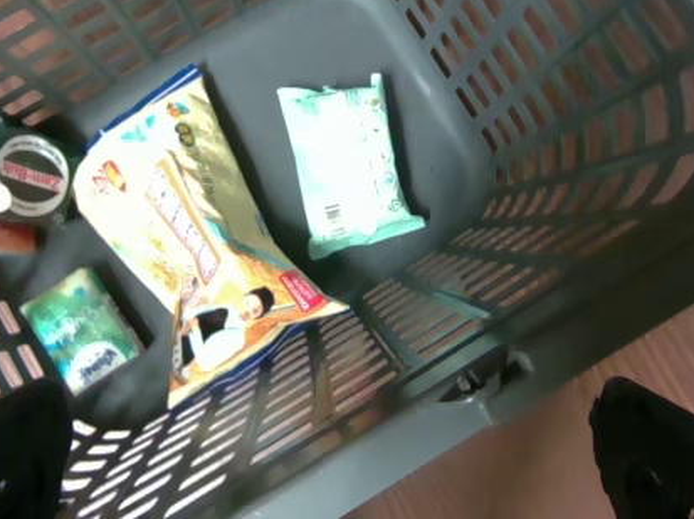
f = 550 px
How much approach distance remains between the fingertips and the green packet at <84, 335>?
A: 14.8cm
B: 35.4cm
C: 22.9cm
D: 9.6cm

C

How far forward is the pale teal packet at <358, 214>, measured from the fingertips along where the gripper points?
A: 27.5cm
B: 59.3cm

A

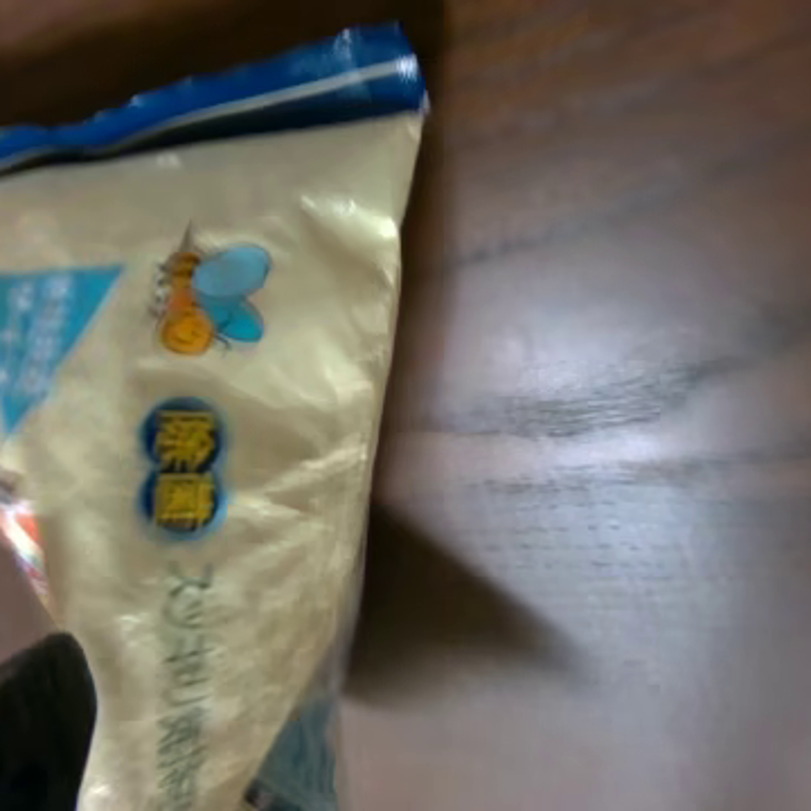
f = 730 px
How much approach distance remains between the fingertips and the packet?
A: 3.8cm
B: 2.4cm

A

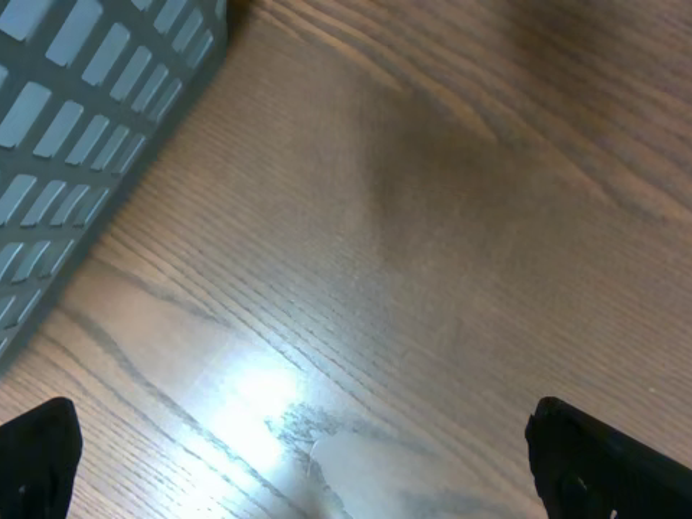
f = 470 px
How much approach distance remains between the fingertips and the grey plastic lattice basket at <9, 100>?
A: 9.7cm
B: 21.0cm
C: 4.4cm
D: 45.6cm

A

